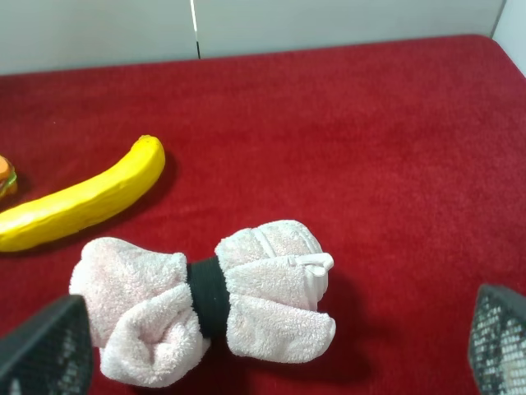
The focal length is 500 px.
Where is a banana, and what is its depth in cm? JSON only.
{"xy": [44, 220], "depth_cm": 43.2}
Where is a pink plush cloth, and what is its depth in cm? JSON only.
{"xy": [134, 288], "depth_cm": 33.8}
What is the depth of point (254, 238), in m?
0.361
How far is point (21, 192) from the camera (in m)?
0.494
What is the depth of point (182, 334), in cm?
33.3
